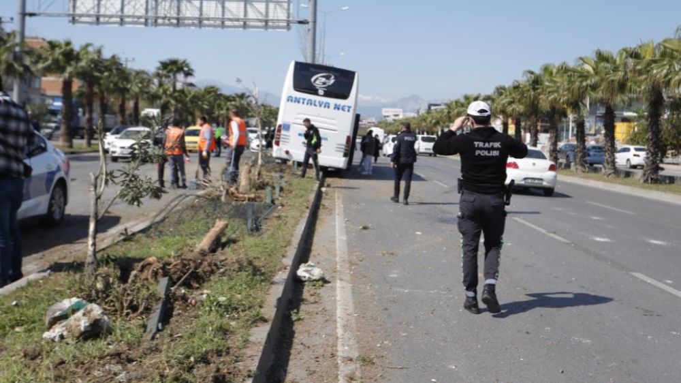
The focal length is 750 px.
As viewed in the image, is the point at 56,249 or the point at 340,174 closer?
the point at 56,249

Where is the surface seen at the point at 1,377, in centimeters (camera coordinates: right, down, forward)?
(-190, 104, 421)

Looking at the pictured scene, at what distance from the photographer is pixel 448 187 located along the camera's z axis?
23.5 metres

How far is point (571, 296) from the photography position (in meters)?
7.98

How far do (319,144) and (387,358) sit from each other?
16.2 m

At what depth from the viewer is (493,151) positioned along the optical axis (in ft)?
22.4

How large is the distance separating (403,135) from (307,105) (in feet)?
26.7

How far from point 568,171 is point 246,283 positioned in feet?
115

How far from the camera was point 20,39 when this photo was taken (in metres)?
31.2

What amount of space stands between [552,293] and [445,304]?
1402 millimetres

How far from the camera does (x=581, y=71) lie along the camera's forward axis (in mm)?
35688

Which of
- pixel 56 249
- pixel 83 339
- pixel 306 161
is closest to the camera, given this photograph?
pixel 83 339

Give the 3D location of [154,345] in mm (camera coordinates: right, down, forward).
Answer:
(-1221, 1007, 4938)

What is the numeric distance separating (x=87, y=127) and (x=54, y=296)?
129ft

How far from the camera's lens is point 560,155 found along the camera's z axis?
54.2 metres

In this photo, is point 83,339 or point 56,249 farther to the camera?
point 56,249

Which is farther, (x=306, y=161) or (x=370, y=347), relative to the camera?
(x=306, y=161)

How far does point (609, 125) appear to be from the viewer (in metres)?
34.4

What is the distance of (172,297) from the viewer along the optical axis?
618 cm

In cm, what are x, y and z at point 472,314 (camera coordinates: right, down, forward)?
(124, 115, 704)

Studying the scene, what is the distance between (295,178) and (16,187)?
14049 millimetres

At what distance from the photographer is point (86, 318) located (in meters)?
5.06

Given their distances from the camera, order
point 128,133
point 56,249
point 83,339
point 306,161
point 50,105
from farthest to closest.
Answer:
point 50,105, point 128,133, point 306,161, point 56,249, point 83,339
